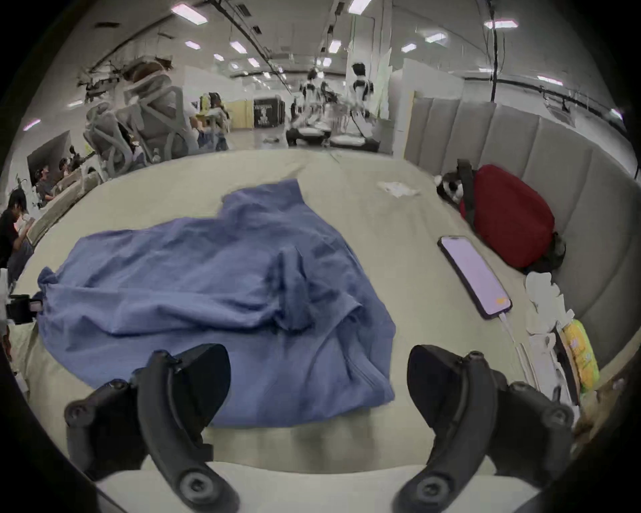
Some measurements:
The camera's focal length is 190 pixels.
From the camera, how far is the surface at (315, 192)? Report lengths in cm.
It's about 38.0 cm away.
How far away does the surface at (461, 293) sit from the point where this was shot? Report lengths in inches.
I'd estimate 8.1 in.
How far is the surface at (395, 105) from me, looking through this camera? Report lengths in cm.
About 212.2 cm.
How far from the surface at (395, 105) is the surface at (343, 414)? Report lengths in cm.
They're about 331.9 cm apart.
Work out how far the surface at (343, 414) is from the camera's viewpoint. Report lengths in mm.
The depth is 111 mm.
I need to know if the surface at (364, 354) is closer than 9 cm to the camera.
no
